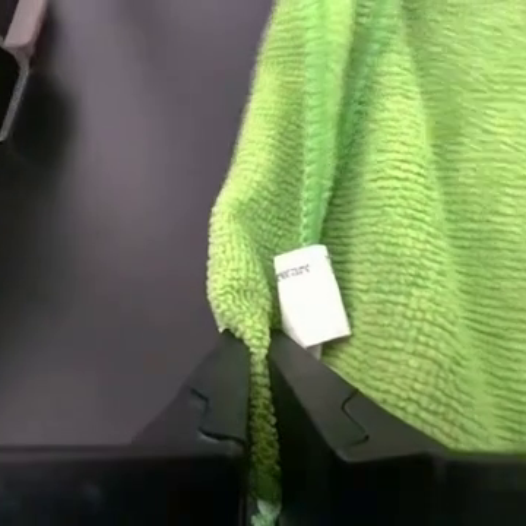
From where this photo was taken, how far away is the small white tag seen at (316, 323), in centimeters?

10.3

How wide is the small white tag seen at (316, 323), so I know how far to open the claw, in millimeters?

13

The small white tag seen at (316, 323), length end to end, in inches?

0.8

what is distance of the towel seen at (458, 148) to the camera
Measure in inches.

4.4

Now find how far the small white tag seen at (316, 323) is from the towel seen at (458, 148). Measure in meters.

0.054

